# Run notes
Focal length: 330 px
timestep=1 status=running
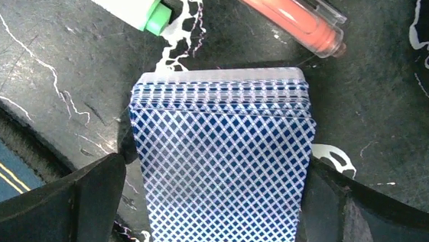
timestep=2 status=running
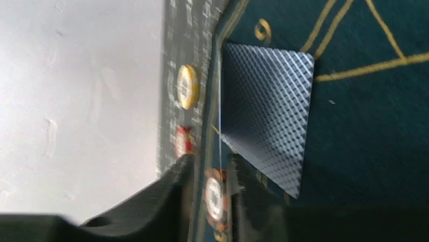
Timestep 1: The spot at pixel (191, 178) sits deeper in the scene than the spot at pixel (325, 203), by 2.3cm.
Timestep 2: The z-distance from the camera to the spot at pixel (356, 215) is 3.3cm.
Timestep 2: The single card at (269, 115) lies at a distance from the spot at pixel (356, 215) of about 13.4cm.
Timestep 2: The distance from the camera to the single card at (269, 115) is 16.6cm.
